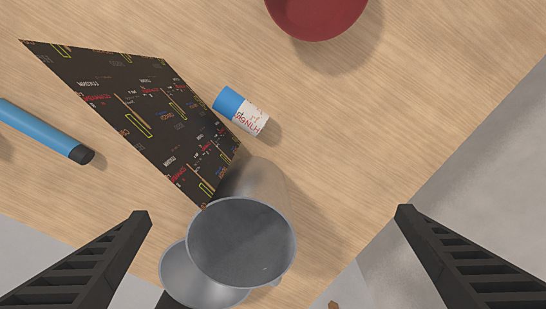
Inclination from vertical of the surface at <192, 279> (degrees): 33°
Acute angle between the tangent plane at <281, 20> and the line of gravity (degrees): 25°
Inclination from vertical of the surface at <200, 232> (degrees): 2°
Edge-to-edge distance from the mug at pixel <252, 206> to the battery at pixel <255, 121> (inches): 0.9 in
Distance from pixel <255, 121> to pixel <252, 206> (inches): 4.2 in
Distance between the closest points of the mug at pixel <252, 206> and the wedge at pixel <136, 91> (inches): 0.2 in
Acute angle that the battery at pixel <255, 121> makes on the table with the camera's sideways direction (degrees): 35°
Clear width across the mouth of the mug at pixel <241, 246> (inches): 3.1 in
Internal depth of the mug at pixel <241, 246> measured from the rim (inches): 3.8 in
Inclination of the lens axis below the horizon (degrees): 71°
